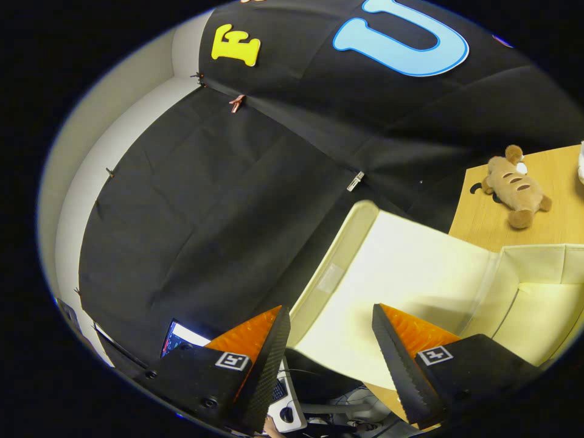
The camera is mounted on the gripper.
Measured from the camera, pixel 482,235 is 0.31 m away.
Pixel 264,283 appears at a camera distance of 0.80 m.
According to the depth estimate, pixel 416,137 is 0.57 m from the camera.
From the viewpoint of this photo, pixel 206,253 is 0.82 m away.
